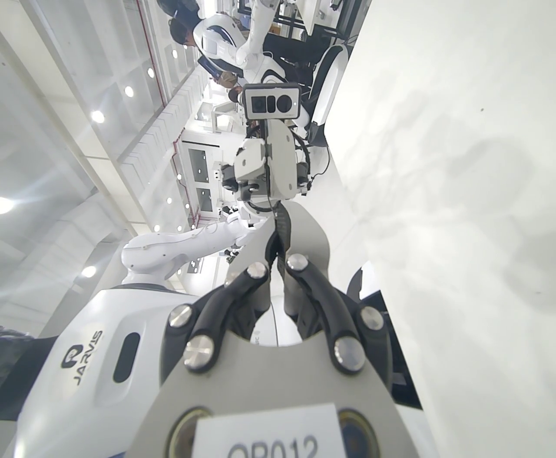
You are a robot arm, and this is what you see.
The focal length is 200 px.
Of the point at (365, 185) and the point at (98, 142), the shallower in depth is the point at (365, 185).
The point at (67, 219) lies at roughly 2856 mm from the camera.
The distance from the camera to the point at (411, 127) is 227 mm.
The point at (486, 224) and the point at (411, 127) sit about 135 mm from each other.
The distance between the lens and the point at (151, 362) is 331 mm.
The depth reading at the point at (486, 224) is 150 mm.
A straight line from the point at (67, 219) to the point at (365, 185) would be 4259 mm long.
